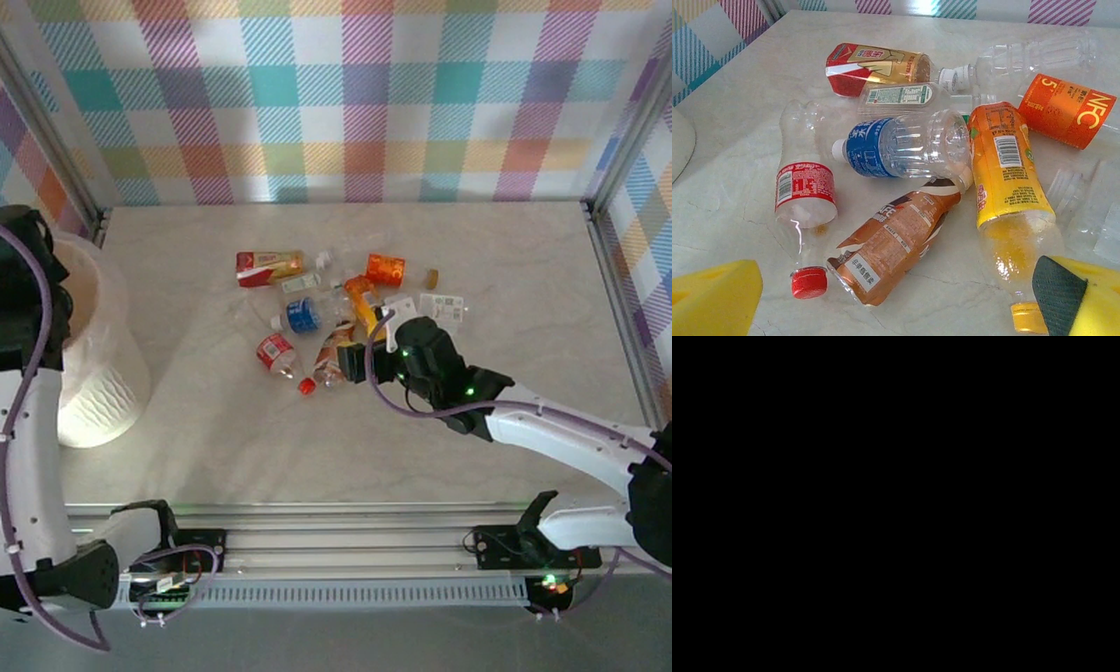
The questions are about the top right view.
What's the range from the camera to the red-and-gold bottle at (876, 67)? 36.0 centimeters or so.
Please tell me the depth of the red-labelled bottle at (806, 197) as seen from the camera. The depth is 26.3 centimeters.
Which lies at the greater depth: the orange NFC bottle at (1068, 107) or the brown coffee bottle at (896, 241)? The orange NFC bottle, I'd say.
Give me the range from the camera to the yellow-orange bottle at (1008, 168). The yellow-orange bottle at (1008, 168) sits about 23.7 centimeters away.
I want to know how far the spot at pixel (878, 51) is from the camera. Maybe 37.1 centimeters.
